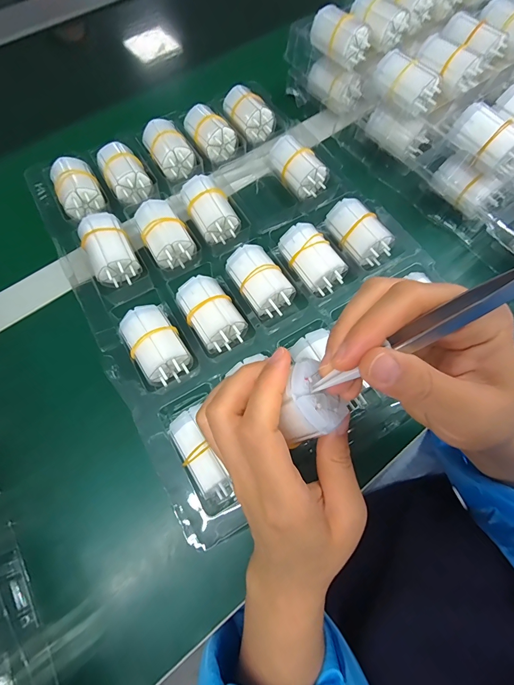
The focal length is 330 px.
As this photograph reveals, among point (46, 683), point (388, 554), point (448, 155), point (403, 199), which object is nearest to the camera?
point (46, 683)

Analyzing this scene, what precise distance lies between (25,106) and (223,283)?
1263 mm

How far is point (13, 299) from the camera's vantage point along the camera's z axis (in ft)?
1.15

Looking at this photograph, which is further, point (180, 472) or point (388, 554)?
point (388, 554)

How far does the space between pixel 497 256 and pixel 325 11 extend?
0.30 metres

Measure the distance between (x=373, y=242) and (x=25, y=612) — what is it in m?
0.37

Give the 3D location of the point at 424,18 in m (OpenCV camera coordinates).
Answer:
(0.188, -0.364, 0.371)

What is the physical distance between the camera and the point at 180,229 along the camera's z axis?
299mm

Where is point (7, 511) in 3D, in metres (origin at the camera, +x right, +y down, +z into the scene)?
(-0.182, 0.123, 0.240)

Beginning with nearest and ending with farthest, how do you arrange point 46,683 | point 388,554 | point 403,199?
1. point 46,683
2. point 388,554
3. point 403,199

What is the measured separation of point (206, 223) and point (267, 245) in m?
0.06

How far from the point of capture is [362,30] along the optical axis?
0.33m

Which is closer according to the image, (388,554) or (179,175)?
(388,554)

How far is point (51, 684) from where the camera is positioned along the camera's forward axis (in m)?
0.20

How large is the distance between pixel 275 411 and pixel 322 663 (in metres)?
0.17

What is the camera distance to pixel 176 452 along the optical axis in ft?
0.77

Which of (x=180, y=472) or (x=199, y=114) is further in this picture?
(x=199, y=114)

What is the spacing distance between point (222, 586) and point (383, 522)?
0.567ft

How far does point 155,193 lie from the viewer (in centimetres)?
33.9

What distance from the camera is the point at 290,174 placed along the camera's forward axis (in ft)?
1.07

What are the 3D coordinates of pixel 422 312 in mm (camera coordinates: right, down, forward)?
(69, -12, 138)

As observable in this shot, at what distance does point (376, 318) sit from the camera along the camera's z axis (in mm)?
141

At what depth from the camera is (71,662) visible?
0.695ft
